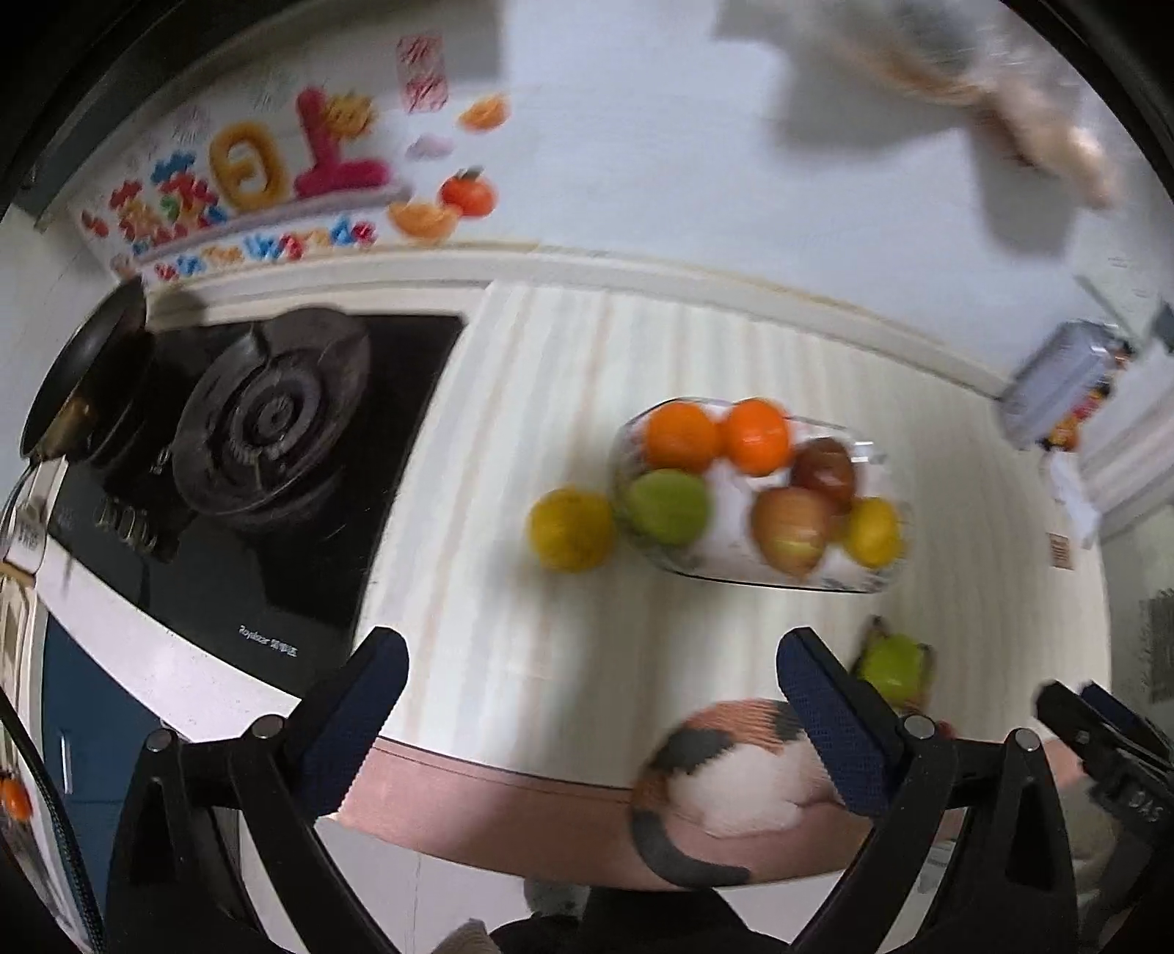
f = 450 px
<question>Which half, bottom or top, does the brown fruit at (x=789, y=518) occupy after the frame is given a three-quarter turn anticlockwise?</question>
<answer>Bottom.</answer>
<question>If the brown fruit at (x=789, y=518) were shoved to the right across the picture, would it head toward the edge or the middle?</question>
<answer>The edge.</answer>
